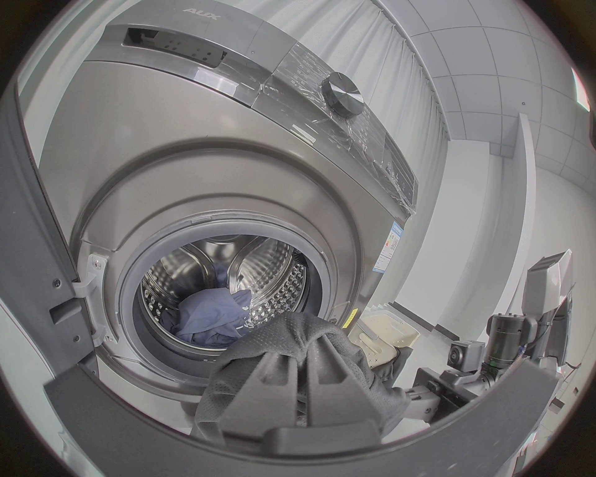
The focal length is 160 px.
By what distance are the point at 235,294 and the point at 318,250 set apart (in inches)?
14.74

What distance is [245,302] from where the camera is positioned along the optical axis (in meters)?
0.462

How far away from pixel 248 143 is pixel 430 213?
250.9 centimetres

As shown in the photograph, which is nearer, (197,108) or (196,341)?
(197,108)

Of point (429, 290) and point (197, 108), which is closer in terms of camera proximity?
point (197, 108)

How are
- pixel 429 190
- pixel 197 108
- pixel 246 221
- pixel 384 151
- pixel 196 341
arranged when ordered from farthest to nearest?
1. pixel 429 190
2. pixel 196 341
3. pixel 384 151
4. pixel 246 221
5. pixel 197 108

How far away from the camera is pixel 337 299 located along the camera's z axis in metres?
0.291

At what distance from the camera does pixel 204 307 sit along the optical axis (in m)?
0.351

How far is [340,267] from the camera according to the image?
0.863 feet

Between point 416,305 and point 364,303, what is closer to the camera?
point 364,303

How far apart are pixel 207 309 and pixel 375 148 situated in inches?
18.77

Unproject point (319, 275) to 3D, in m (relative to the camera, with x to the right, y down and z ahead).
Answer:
(0.033, 0.057, 0.238)

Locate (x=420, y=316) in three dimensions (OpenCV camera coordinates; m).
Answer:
(1.648, 1.055, 1.706)

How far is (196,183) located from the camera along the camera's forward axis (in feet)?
0.428

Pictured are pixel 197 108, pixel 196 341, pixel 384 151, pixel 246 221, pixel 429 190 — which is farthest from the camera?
pixel 429 190

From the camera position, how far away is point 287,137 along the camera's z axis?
0.144 m

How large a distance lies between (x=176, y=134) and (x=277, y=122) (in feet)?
0.297

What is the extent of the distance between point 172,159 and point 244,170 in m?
0.068

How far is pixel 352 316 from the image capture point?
325 mm

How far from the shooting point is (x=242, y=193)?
15.6cm

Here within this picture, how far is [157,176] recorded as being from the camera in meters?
0.109

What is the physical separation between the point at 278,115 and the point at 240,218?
0.109m

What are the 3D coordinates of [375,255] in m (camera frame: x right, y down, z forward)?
(0.149, 0.033, 0.291)
